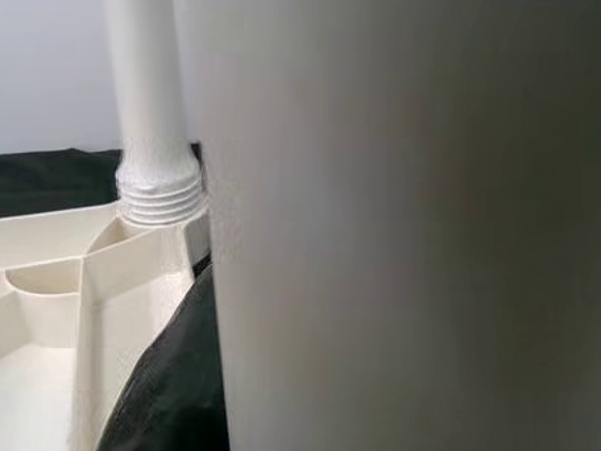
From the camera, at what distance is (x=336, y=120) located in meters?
0.05

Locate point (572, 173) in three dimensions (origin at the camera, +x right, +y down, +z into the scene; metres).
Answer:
(0.025, -0.005, 0.047)

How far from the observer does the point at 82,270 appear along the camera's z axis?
0.36 meters

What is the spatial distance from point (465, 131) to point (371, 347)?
0.02m

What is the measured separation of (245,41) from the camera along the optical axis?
0.05m

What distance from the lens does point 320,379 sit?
5.8cm

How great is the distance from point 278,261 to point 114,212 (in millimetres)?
416

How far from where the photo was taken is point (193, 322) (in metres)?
0.07

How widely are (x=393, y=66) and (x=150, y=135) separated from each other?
0.40 m

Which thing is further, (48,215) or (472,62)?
(48,215)

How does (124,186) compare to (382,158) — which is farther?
(124,186)

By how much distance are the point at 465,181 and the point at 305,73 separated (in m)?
0.02

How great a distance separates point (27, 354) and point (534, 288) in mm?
350

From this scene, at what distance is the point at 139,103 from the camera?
16.12 inches

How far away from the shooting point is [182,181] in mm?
433

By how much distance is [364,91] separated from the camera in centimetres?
4.8

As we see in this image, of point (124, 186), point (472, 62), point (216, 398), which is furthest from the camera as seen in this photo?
point (124, 186)

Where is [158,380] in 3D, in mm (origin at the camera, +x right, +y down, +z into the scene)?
(-17, 19, 66)

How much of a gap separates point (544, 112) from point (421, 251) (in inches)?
0.66

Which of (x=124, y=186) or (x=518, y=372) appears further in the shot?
(x=124, y=186)

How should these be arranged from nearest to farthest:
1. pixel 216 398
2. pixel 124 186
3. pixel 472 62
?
pixel 472 62 < pixel 216 398 < pixel 124 186

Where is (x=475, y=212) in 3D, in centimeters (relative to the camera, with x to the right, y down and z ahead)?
(1.6, -0.1, 4.9)

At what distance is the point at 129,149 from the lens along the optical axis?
42.4 centimetres
